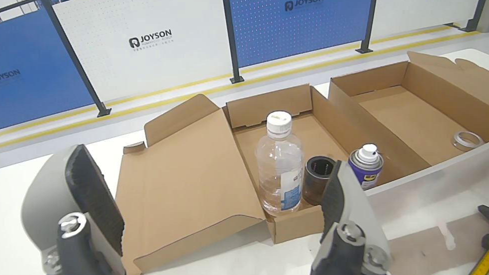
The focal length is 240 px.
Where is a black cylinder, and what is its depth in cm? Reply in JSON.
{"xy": [317, 185], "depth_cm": 36.5}
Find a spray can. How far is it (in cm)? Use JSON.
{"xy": [365, 168], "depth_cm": 32.5}
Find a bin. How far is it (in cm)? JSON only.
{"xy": [447, 164], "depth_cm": 30.3}
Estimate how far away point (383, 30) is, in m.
2.476
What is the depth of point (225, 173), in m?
0.410
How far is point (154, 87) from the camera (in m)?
2.515
